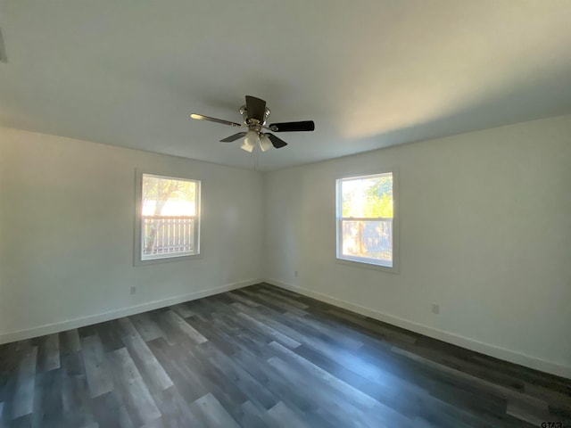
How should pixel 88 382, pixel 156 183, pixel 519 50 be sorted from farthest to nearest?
1. pixel 156 183
2. pixel 88 382
3. pixel 519 50

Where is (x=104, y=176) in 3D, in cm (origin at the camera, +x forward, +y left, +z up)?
(340, 268, 56)

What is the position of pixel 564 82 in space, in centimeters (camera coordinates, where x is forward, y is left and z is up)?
(173, -211, 100)

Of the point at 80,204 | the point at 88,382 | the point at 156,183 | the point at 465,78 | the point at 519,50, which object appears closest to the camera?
the point at 519,50

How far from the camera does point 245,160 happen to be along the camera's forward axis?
4.32m

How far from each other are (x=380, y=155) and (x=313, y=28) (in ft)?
8.56

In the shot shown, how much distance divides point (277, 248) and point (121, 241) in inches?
113

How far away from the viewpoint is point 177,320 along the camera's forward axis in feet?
11.2

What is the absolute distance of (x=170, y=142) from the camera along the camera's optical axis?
323 cm

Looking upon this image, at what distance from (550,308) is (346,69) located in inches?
121

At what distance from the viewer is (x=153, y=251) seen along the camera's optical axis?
396cm

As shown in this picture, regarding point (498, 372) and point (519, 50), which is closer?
point (519, 50)

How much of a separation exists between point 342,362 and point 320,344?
0.39 m

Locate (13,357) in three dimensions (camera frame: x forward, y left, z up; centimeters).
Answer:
(247, 293, -154)

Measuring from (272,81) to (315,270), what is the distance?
3422mm

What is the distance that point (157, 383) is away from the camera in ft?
6.90

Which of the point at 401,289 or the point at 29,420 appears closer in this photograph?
the point at 29,420

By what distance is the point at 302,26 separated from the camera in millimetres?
1256

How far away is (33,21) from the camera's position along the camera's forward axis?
4.11 ft

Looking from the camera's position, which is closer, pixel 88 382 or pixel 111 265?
pixel 88 382

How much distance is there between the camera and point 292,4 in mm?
1120

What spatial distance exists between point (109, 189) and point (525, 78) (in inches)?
189

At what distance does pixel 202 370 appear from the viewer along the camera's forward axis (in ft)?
7.54
